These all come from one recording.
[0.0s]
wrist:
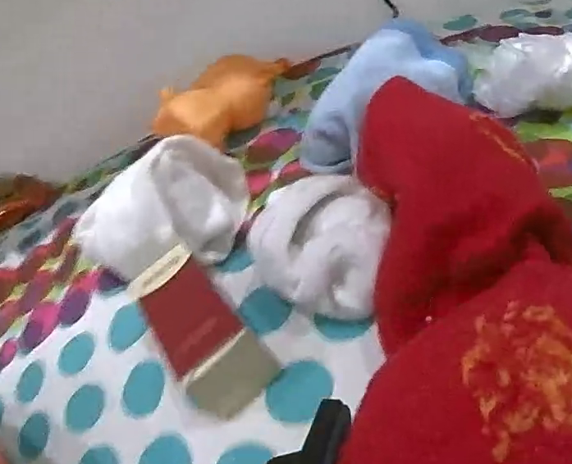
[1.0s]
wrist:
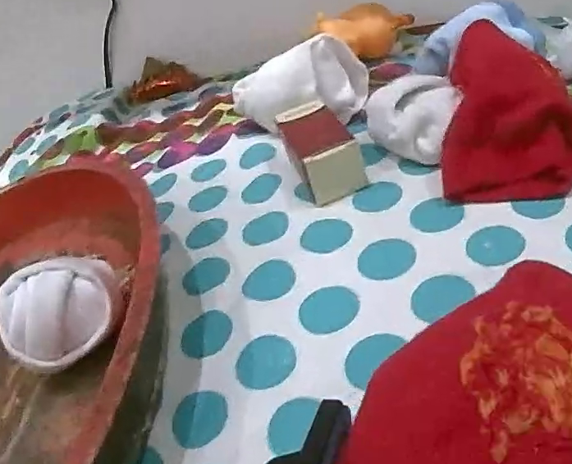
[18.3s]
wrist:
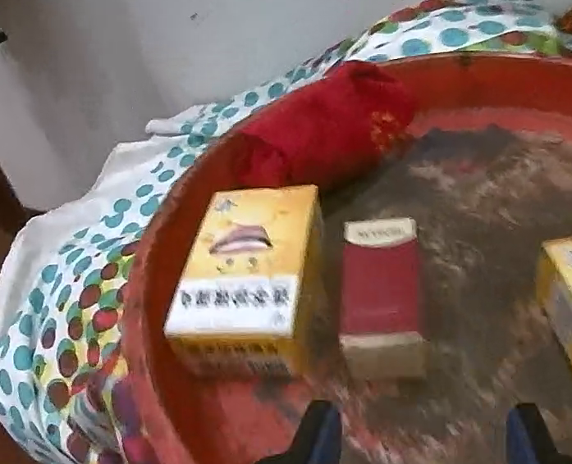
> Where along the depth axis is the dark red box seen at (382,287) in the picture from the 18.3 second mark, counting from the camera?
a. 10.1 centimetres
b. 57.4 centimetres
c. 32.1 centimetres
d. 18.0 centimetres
d. 18.0 centimetres
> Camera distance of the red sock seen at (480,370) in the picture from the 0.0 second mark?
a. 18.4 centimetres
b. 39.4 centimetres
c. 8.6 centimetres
c. 8.6 centimetres
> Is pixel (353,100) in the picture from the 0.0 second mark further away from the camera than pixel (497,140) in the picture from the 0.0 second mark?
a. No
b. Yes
b. Yes
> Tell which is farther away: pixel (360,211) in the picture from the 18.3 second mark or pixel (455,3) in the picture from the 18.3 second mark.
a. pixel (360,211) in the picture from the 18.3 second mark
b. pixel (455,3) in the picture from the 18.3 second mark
b. pixel (455,3) in the picture from the 18.3 second mark
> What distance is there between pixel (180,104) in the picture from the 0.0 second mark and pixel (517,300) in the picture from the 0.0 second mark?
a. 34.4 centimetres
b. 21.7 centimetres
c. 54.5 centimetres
b. 21.7 centimetres
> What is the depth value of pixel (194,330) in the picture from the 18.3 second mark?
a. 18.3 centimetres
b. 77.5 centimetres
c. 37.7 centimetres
a. 18.3 centimetres
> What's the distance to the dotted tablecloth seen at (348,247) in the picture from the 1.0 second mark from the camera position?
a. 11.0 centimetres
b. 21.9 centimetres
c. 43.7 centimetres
b. 21.9 centimetres
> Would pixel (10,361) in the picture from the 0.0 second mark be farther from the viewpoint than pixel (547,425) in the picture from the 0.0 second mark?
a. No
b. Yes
b. Yes
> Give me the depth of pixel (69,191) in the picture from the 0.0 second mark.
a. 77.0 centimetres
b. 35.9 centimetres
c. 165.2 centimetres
b. 35.9 centimetres
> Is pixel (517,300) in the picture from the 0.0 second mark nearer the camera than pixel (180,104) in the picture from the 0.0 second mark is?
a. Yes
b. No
a. Yes
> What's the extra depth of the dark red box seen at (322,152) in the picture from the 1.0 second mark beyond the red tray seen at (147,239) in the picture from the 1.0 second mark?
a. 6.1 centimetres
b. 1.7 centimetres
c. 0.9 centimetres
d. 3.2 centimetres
d. 3.2 centimetres
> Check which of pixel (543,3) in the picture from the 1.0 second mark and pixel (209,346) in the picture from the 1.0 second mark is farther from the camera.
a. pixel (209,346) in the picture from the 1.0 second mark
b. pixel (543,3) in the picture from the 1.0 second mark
b. pixel (543,3) in the picture from the 1.0 second mark
